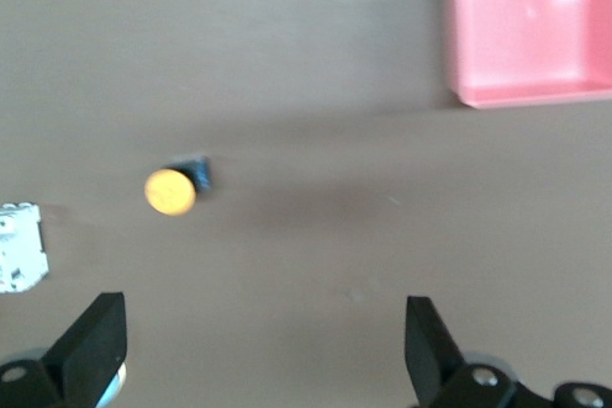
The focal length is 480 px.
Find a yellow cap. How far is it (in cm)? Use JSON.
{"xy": [170, 194], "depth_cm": 40.1}
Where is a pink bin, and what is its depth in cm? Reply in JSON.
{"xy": [547, 33], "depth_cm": 45.5}
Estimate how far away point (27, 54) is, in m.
0.464
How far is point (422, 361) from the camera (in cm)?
12.7
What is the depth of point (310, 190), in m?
0.482
